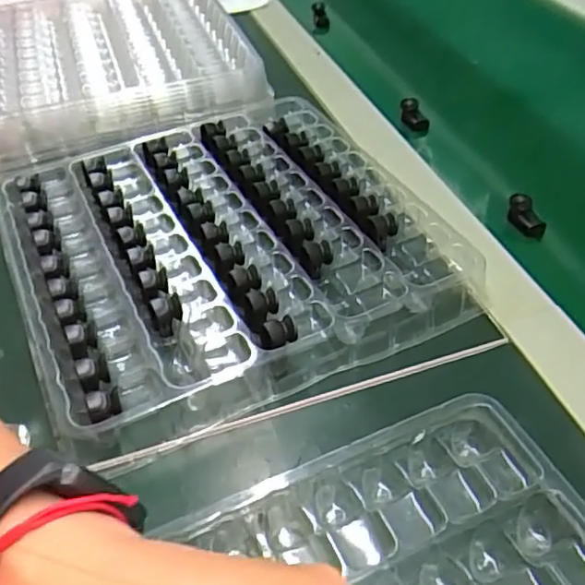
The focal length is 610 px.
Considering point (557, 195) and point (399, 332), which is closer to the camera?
point (399, 332)

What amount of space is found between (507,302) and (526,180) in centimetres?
175.2

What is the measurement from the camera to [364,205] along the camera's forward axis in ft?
1.33

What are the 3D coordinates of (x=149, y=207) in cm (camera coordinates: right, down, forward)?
(-10.1, -6.0, 43.3)

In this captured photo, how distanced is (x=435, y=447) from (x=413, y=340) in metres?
0.08

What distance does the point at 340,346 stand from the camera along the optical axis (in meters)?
0.36

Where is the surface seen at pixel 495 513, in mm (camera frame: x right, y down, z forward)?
(85, 92, 256)

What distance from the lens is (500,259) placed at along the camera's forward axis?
1.257 feet

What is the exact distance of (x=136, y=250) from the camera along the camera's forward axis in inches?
14.85

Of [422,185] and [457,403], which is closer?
[457,403]

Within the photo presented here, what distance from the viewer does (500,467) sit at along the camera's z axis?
28.0 cm

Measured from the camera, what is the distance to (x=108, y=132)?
48.6 cm

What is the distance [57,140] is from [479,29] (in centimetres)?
131.3

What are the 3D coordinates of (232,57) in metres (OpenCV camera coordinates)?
(-0.054, -0.211, 0.552)

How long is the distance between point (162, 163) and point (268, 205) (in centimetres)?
9.8

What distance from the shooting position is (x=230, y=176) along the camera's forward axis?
441 millimetres

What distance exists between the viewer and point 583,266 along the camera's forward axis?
2.19 metres

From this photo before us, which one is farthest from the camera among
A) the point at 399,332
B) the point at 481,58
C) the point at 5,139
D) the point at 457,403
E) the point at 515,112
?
the point at 515,112

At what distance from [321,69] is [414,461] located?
45.7cm

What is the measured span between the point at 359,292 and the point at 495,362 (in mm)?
87

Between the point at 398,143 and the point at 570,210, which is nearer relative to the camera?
the point at 398,143

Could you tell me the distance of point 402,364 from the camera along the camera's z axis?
0.35 metres

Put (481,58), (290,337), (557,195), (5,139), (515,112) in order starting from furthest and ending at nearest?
(557,195)
(515,112)
(481,58)
(5,139)
(290,337)
